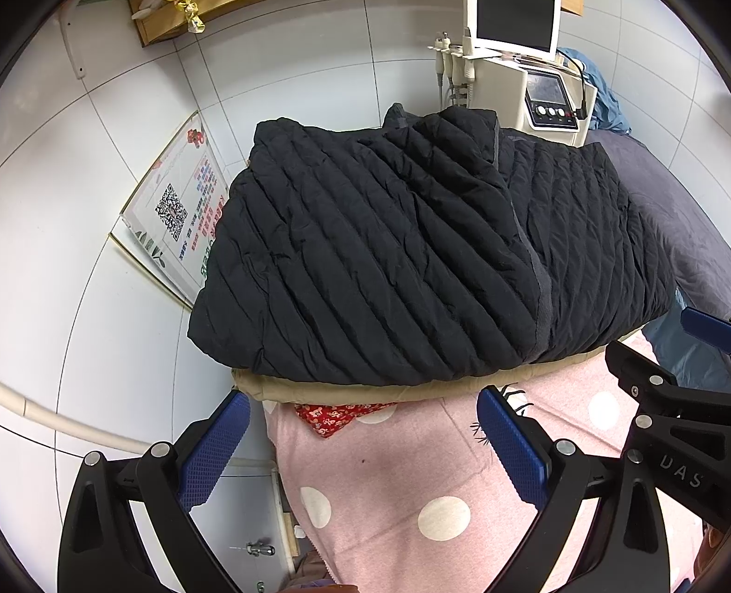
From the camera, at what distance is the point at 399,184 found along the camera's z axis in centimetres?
21.6

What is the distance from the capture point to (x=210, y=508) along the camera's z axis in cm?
45.3

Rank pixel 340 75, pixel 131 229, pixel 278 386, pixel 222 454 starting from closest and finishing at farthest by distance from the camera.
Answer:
1. pixel 222 454
2. pixel 278 386
3. pixel 131 229
4. pixel 340 75

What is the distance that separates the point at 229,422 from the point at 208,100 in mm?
1167

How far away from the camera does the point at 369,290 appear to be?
18.9cm

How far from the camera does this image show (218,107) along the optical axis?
793mm

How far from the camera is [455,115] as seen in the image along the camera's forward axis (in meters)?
0.180

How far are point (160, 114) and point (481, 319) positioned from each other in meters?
0.940

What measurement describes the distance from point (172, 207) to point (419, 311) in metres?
0.695

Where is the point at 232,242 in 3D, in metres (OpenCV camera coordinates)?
(-0.101, -0.042, 0.197)

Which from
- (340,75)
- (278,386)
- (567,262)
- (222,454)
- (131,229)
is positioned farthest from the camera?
(340,75)

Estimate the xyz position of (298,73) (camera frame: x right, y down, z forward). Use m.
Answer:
(-0.238, -0.805, 0.765)

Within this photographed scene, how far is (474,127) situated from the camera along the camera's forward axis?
0.175m

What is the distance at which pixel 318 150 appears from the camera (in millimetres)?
224

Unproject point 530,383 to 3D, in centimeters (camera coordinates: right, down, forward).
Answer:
(24.6, 12.7, 35.8)

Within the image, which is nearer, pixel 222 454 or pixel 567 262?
pixel 222 454

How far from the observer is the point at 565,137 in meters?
0.576

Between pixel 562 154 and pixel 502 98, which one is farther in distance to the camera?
pixel 502 98

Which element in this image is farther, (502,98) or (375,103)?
(375,103)

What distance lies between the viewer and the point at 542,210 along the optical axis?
199 millimetres

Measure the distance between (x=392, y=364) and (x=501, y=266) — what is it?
3.91 inches

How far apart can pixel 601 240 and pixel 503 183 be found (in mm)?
130

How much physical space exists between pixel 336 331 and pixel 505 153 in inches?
8.35
